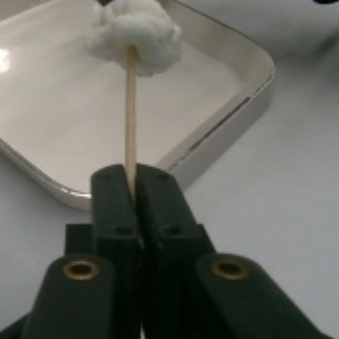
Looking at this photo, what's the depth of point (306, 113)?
24.4 centimetres.
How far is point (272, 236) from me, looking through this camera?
18.4 centimetres.
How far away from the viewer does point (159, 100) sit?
22.1 centimetres.
